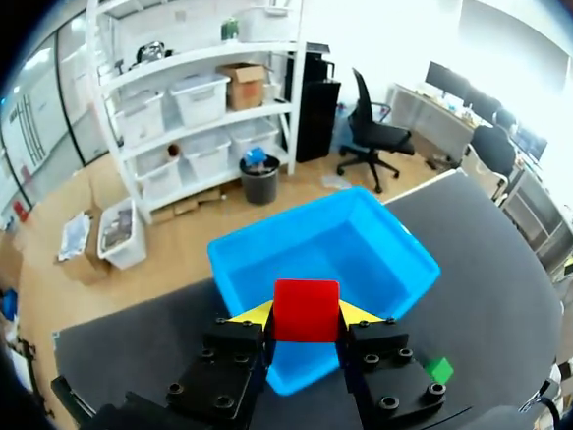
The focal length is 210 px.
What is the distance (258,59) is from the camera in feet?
4.059

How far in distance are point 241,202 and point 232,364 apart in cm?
135.4

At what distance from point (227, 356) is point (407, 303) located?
18.3cm

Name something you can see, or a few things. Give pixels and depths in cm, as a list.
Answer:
- red cube (306, 310): 9.7 cm

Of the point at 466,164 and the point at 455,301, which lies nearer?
the point at 455,301

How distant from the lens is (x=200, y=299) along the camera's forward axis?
0.240 meters

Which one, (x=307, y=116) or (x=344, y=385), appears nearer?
(x=344, y=385)

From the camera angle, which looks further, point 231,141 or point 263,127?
point 263,127

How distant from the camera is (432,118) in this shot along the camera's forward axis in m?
2.014

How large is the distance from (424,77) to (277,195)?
8.897ft

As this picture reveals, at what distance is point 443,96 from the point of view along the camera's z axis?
1.883 meters

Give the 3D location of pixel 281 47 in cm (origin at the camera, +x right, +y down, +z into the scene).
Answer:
(-5.3, -92.4, 87.2)

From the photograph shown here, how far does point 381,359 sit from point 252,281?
0.711 feet

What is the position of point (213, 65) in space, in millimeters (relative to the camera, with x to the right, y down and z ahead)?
(-533, -1042, 1109)

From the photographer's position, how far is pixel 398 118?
2.282 m

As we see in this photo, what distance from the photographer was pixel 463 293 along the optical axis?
238mm

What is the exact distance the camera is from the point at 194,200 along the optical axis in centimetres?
130.9

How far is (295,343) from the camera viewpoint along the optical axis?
20.6 cm
